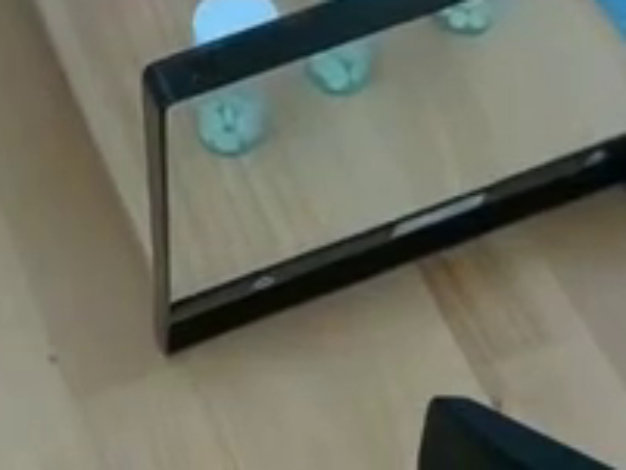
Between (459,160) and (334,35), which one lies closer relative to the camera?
(334,35)

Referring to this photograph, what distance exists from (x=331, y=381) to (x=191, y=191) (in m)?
0.088

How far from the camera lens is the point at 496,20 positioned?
1.330ft

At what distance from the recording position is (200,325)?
1.227 feet

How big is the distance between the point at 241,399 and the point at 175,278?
0.058 metres

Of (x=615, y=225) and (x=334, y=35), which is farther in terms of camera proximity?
(x=615, y=225)

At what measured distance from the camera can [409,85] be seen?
389mm

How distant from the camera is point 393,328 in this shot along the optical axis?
0.393 m

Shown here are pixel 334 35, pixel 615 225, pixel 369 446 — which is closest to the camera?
pixel 334 35

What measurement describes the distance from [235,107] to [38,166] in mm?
96

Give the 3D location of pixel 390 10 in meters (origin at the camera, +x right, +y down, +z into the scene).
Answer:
(0.016, -0.050, 0.234)

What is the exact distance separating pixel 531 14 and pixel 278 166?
0.118m

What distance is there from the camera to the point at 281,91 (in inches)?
15.03

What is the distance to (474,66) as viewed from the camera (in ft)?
1.296

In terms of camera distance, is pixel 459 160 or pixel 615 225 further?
pixel 615 225

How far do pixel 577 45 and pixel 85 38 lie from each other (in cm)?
18.4

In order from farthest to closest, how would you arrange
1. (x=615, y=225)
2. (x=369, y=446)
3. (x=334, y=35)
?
(x=615, y=225) → (x=369, y=446) → (x=334, y=35)

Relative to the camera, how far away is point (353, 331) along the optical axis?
1.280 feet

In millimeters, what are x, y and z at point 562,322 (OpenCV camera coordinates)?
(90, 33, 402)

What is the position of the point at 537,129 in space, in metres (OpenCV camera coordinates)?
(0.077, -0.037, 0.385)

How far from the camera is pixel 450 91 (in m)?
0.389

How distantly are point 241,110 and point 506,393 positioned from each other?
0.141 meters

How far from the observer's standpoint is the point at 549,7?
41.1 cm
